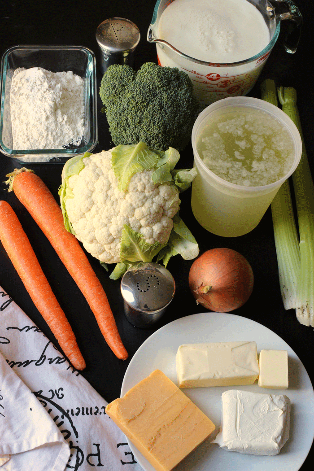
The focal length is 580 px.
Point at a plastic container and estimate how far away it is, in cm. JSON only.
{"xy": [228, 195], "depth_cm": 59.6}
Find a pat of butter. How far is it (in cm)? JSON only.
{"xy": [217, 364], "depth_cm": 58.2}
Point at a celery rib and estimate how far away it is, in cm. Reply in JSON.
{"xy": [283, 227], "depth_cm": 66.6}
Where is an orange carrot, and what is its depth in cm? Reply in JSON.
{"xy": [67, 251], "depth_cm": 65.4}
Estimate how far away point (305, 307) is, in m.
0.628
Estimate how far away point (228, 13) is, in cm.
67.8
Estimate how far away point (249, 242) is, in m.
0.675
